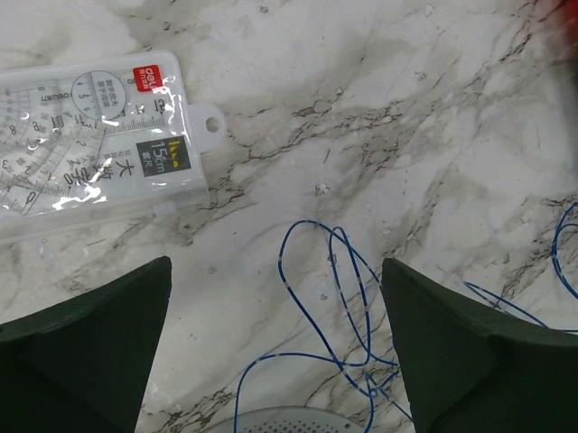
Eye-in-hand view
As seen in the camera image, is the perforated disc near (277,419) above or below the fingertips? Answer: below
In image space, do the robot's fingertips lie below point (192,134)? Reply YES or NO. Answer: YES
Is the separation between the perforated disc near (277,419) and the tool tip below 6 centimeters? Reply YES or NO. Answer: NO
